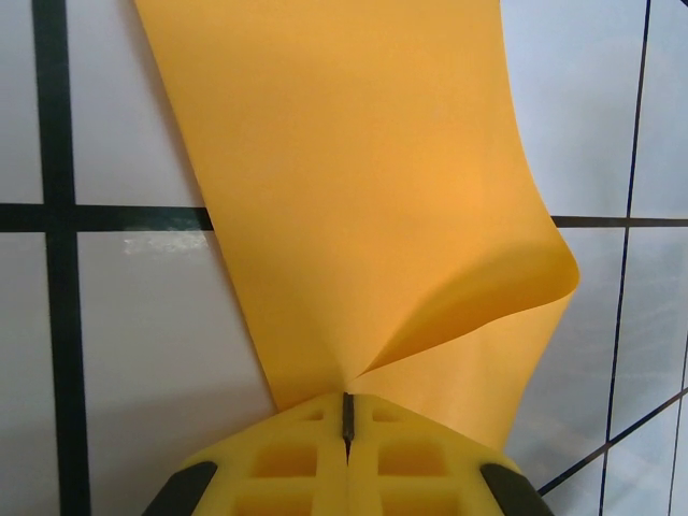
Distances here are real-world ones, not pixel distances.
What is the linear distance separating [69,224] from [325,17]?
6.0 cm

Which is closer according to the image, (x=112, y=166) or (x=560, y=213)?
(x=112, y=166)

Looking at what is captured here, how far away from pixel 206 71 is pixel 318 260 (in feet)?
0.13

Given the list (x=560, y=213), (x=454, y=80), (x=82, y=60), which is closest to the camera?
(x=82, y=60)

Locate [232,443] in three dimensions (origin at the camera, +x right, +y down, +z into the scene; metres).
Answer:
(-0.018, 0.030, 0.070)

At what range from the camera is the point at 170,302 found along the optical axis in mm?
72

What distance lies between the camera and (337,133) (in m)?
0.09

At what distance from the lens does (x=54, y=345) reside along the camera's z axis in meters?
0.06

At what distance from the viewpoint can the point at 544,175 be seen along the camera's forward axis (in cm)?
13.6

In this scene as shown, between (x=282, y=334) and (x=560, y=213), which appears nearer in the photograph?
(x=282, y=334)

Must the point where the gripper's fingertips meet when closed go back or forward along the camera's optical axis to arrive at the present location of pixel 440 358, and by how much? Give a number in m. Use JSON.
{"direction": "forward", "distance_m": 0.017}

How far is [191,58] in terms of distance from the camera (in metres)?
0.07

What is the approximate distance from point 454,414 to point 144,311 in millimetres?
85

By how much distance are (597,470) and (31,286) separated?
0.719ft

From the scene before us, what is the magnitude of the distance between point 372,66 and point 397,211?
0.105 feet

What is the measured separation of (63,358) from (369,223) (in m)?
0.06

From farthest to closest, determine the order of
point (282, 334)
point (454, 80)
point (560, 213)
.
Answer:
point (560, 213) → point (454, 80) → point (282, 334)

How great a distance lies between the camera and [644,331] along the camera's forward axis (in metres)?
0.20

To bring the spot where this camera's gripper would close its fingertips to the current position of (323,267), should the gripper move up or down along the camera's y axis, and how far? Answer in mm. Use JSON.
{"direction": "up", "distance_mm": 33}

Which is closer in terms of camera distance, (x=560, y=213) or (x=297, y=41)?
(x=297, y=41)

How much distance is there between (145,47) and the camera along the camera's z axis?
2.58 inches

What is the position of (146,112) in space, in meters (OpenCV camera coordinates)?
(-0.031, -0.023, 0.067)

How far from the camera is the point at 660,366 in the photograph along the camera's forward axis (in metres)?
0.22

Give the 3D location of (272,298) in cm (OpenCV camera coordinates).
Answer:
(-1.4, 0.7, 8.3)

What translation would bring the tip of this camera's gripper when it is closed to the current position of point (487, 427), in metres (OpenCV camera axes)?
(0.043, 0.017, 0.037)

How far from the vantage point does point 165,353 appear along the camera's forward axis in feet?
0.24

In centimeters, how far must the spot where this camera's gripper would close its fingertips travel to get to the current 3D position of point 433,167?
6.2
